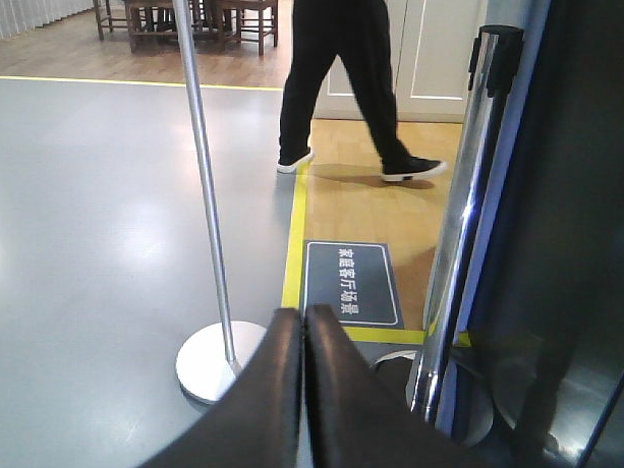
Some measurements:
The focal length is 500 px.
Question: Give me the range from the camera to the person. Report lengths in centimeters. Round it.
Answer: 193 cm.

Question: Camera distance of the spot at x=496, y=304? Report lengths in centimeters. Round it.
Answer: 120 cm.

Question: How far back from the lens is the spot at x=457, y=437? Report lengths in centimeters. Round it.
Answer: 111 cm.

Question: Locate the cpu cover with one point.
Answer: Not in frame.

